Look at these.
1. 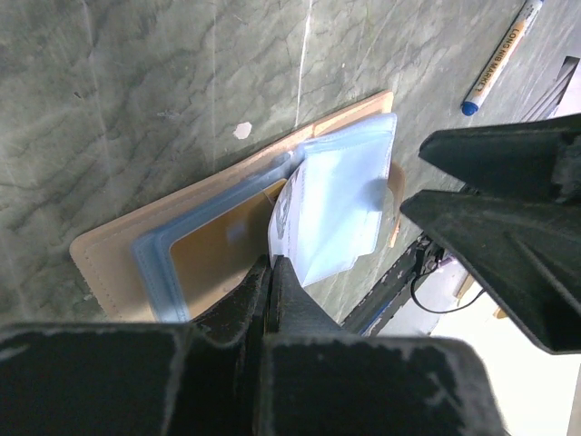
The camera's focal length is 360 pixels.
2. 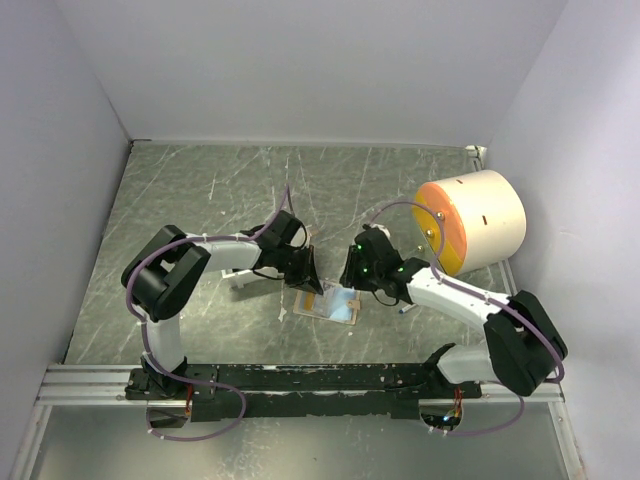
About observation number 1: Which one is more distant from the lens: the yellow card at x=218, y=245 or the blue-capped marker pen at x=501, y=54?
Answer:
blue-capped marker pen
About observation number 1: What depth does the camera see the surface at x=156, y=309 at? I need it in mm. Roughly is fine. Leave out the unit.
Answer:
133
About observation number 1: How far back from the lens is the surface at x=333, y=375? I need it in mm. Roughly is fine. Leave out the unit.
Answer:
33
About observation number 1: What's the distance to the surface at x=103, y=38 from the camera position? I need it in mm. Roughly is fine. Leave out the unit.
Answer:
83
